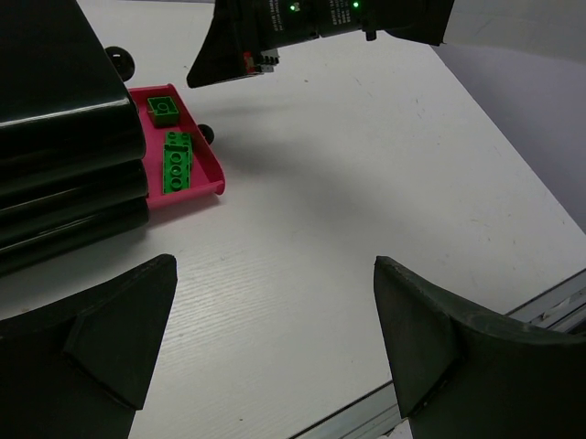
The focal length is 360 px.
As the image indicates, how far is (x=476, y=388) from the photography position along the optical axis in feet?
0.22

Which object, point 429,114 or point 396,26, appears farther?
point 429,114

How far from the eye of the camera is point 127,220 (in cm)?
37.3

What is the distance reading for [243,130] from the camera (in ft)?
1.75

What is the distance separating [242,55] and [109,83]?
13.6 cm

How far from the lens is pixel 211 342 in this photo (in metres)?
0.38

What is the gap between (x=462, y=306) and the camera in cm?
9.0

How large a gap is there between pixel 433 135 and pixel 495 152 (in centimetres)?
14.3

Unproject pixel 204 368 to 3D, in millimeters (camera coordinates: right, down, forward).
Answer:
(-83, 147, 363)

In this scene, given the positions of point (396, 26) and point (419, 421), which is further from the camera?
point (396, 26)

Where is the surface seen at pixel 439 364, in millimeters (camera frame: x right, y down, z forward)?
(36, 33, 83)

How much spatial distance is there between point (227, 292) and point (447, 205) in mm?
387

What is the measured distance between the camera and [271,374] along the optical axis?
37.9 cm

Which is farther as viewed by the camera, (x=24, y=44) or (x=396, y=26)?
(x=396, y=26)

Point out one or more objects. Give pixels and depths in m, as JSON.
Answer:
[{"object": "black container", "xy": [55, 137], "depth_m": 0.249}]

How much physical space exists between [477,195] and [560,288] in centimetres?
19.4

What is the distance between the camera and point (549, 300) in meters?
0.55

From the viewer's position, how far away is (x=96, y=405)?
0.09 metres
